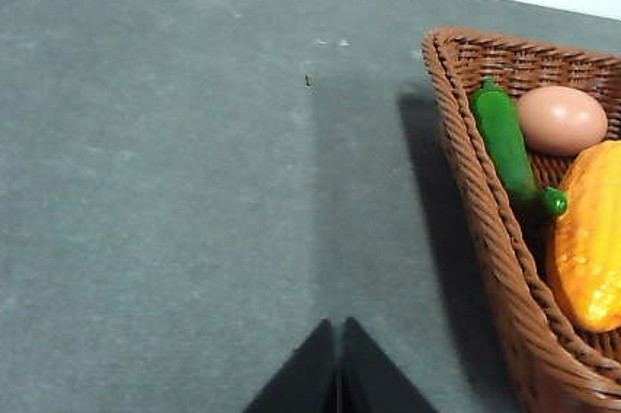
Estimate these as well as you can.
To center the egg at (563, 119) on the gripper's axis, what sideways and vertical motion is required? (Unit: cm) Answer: right: 13.8 cm; down: 3.9 cm
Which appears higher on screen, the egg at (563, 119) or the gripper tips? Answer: the egg at (563, 119)
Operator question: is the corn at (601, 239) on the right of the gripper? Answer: yes
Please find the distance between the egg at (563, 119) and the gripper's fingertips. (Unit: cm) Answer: 32.7 cm
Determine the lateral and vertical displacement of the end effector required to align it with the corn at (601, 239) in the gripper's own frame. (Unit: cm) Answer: right: 11.2 cm; down: 5.4 cm
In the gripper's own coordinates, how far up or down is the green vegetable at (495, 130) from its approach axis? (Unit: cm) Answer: down: 3.8 cm
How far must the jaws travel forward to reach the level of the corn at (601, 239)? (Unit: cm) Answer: 15.3 cm
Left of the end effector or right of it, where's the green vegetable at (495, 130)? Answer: right
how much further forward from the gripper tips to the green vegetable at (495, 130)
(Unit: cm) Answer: 26.6 cm
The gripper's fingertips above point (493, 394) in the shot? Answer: yes
